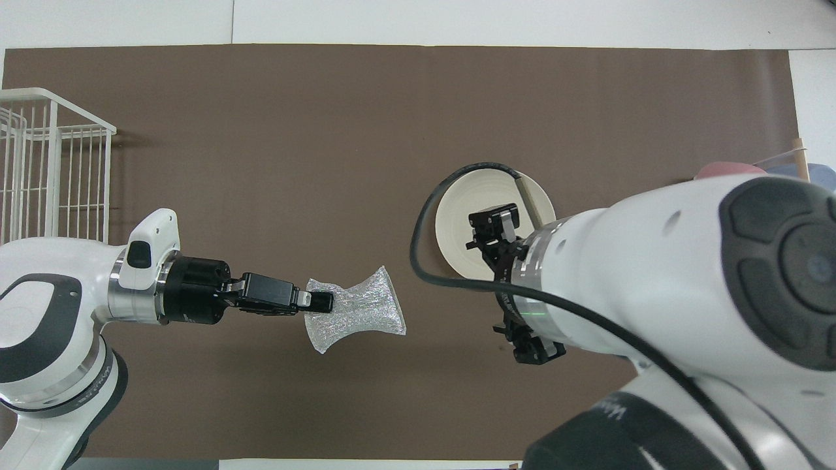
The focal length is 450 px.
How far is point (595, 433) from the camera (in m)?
0.205
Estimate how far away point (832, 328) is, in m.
0.149
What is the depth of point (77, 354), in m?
0.442
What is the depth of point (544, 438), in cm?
22.0
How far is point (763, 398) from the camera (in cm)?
19.0
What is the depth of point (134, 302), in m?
0.472
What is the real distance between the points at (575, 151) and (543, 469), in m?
0.771
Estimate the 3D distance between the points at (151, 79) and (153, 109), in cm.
6.0
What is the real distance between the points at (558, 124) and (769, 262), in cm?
78.0
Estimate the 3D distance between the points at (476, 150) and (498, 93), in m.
0.123
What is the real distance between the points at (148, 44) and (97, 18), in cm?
12.5
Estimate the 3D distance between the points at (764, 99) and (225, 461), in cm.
124.0
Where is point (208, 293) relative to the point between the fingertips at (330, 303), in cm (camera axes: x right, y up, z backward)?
-12.2, 1.9, 5.3
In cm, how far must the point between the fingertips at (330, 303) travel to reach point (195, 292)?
14.8
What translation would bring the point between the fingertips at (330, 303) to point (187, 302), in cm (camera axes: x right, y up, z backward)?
-14.4, 0.9, 5.6
